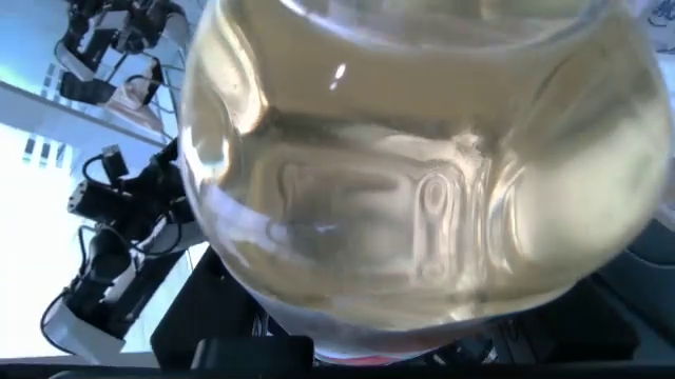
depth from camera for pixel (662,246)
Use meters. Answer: 0.801 meters
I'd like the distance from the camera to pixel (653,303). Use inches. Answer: 30.9 inches
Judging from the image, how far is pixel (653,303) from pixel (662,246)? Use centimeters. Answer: 13.5 centimeters
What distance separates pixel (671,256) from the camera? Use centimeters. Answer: 78.7 centimeters
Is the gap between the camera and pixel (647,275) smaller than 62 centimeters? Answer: No
